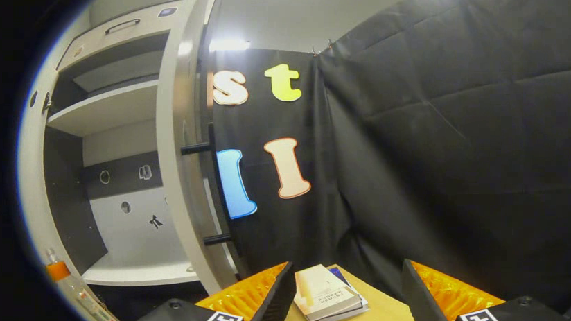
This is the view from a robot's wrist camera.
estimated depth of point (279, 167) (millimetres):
1048
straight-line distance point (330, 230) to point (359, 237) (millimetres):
163
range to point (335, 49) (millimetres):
1093
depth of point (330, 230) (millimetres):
1062
